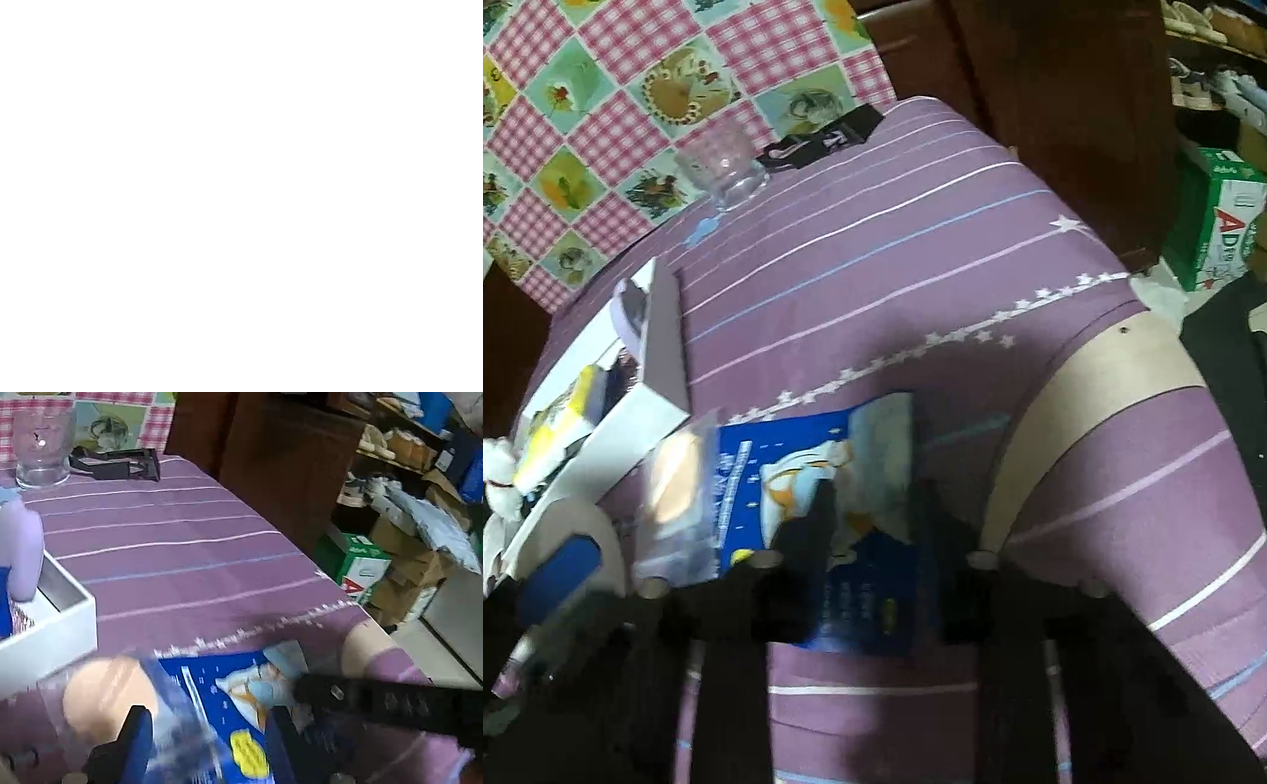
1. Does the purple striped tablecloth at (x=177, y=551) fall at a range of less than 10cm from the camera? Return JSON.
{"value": false}
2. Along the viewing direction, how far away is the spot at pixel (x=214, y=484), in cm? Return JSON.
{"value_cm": 49.0}
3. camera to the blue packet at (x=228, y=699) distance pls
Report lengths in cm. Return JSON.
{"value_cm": 19.2}
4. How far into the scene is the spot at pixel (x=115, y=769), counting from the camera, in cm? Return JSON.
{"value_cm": 7.9}
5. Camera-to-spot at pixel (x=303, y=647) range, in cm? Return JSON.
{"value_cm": 25.5}
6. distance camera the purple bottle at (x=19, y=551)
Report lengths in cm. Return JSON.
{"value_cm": 18.3}
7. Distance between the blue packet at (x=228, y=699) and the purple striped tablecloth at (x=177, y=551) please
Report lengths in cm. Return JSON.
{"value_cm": 16.6}
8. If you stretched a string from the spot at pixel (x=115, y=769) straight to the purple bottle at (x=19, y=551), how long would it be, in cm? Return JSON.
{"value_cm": 16.3}
